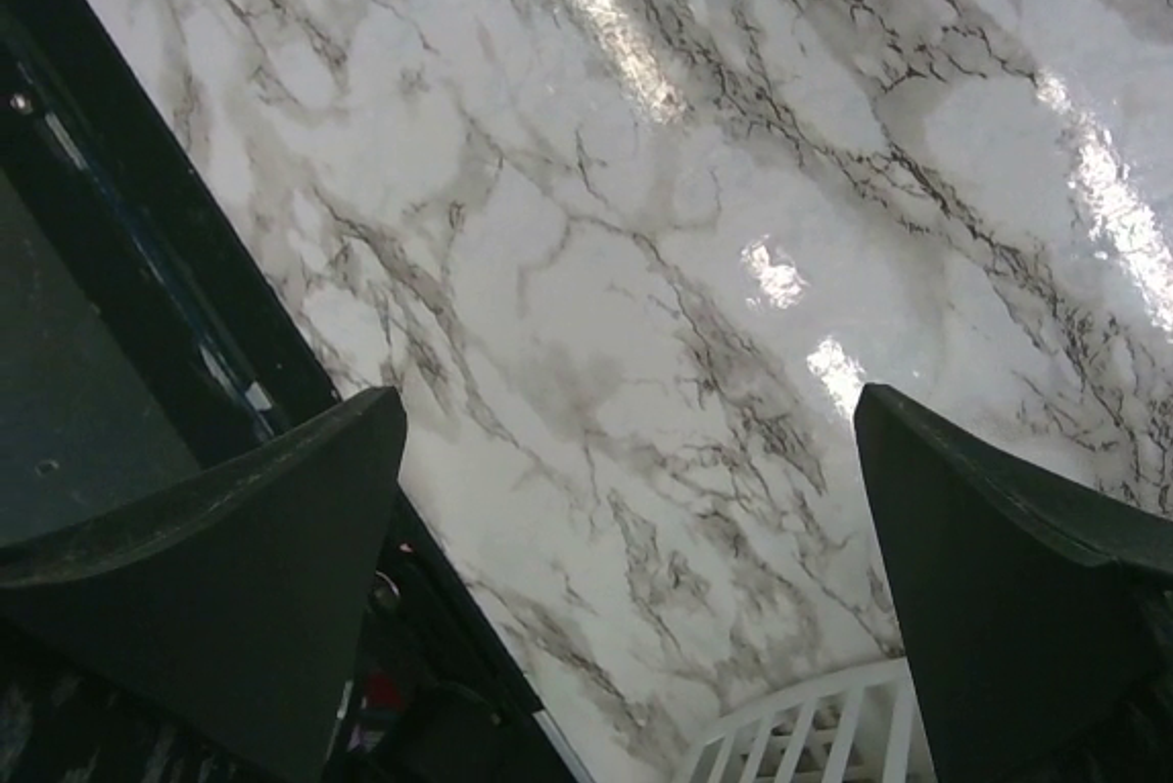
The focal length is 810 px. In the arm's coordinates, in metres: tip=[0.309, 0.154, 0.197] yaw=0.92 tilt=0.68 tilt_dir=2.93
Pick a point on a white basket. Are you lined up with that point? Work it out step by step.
White basket: at (838, 728)
Spot straight below the gripper: (796, 229)
Offset right in the picture ≈ 0.031 m
Offset up in the picture ≈ -0.189 m
Picture right, in the arm's axes = (cos(yaw), sin(yaw)) = (cos(0.92), sin(0.92)) = (0.606, 0.796)
Picture up, in the arm's axes = (-sin(yaw), cos(yaw)) = (-0.796, 0.606)
Move = offset right × picture right + offset up × picture up = 0.031 × (0.606, 0.796) + (-0.189) × (-0.796, 0.606) = (0.169, -0.090) m
Goal = tip + move = (0.309, 0.154) + (0.169, -0.090) = (0.478, 0.064) m
Length of the move = √(0.169² + (-0.090)²) = 0.191 m
Lined up (within 0.02 m)? 0.191 ≥ 0.02, so no
